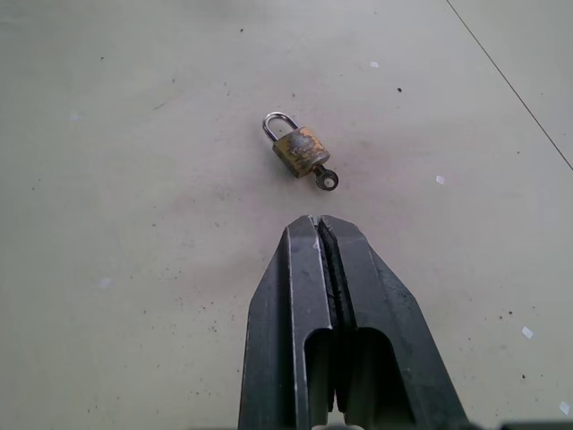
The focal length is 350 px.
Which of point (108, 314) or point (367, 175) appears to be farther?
point (367, 175)

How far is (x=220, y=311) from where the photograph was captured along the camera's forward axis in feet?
0.54

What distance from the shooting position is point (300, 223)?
85 mm

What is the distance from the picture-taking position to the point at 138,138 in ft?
0.65

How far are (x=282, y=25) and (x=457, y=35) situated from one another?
14.6 cm

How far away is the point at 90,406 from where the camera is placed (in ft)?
0.47

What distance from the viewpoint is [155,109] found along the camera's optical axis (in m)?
0.21

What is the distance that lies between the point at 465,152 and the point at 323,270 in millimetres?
202

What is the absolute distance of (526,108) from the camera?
26.0 cm

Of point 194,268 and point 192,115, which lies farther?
point 192,115

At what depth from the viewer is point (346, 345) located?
0.06 meters

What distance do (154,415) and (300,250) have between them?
0.12 meters

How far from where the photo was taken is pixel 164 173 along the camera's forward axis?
0.19m

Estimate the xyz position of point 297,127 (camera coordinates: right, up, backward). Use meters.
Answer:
(0.009, 0.053, -0.215)

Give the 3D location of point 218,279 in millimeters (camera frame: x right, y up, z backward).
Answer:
(-31, -31, -172)

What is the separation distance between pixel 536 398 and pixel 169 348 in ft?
0.58

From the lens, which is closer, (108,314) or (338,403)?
(338,403)

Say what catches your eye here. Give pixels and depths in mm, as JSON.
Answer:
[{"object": "key", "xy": [322, 176], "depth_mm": 200}]
